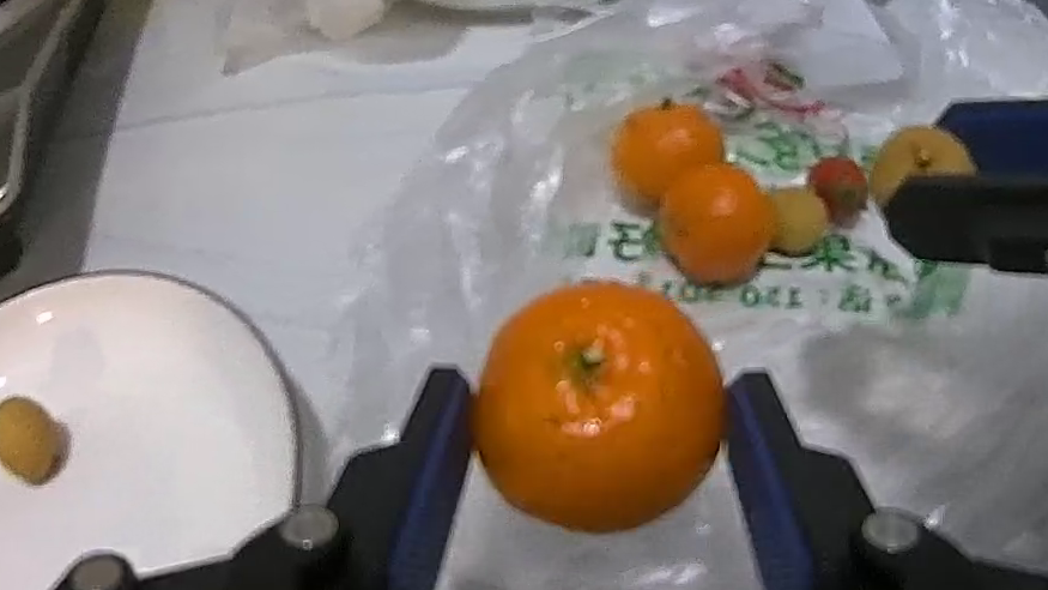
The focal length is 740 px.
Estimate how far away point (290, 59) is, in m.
0.417
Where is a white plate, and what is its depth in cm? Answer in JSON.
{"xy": [164, 389], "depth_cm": 20.4}
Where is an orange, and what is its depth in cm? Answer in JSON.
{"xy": [597, 405], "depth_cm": 10.6}
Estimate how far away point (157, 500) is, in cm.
17.6
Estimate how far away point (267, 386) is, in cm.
18.8
